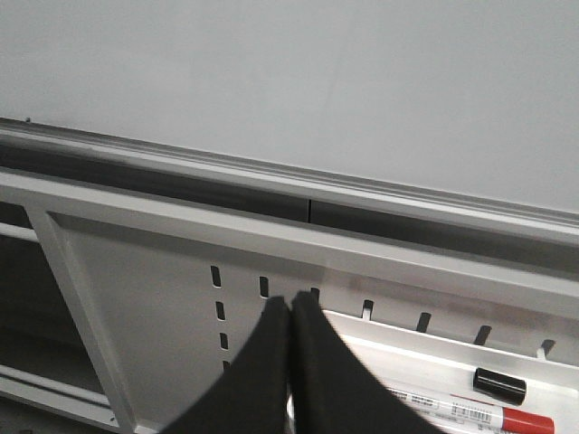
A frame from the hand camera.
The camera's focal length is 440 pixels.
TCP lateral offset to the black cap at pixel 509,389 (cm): 15.2 right
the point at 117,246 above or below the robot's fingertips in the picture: above
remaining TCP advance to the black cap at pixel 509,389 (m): 0.146
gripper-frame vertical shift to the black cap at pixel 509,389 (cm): 15.7 down
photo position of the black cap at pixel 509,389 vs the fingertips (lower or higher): lower
